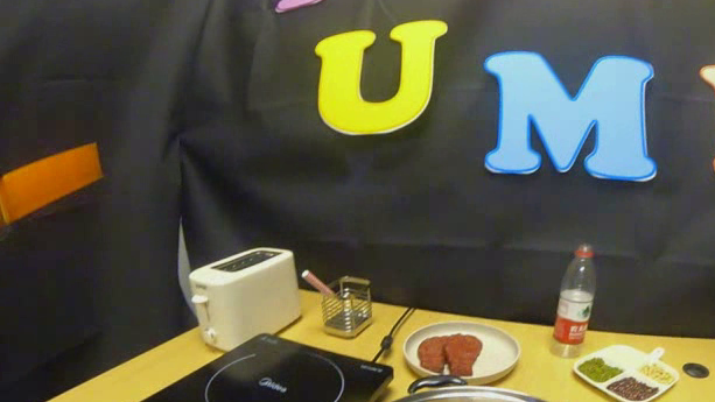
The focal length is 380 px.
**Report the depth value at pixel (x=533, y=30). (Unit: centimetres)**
about 66.5 cm

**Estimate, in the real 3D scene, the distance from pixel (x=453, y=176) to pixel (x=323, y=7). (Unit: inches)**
about 26.0 in

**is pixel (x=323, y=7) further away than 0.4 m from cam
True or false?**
true

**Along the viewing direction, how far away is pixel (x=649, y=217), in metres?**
about 0.556 m

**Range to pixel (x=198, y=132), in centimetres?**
about 104.9 cm

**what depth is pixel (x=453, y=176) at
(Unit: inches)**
about 29.9 in

